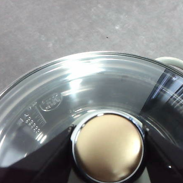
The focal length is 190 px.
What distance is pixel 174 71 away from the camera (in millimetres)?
201

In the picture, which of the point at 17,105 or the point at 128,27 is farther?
the point at 128,27

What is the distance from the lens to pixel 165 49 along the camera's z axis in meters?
0.391

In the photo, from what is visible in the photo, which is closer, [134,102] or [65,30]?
[134,102]

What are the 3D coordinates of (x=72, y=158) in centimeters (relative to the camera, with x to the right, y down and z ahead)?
(-1.0, 3.6, 10.3)

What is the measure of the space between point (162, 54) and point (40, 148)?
35.2 centimetres

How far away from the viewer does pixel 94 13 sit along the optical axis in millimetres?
457

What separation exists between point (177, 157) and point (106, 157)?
3.3 cm

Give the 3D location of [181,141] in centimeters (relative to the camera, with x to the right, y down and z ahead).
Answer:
(9.9, 5.4, 20.0)

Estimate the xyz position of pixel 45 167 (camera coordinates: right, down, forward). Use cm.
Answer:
(-1.9, 3.2, 8.1)

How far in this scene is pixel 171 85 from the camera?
0.199 metres

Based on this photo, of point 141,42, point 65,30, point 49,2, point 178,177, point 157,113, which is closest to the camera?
point 178,177

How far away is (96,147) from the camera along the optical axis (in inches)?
3.82

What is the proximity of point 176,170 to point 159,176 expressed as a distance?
0.75 inches

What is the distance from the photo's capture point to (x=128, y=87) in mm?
216

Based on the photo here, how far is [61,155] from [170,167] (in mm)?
52

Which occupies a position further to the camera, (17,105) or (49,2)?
(49,2)

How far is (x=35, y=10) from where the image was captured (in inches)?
18.49

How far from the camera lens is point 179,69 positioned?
0.756ft

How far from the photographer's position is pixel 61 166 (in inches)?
3.89

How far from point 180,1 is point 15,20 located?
404 mm

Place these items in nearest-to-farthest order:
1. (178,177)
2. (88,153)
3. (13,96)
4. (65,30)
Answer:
1. (178,177)
2. (88,153)
3. (13,96)
4. (65,30)

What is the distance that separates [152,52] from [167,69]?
0.649 feet
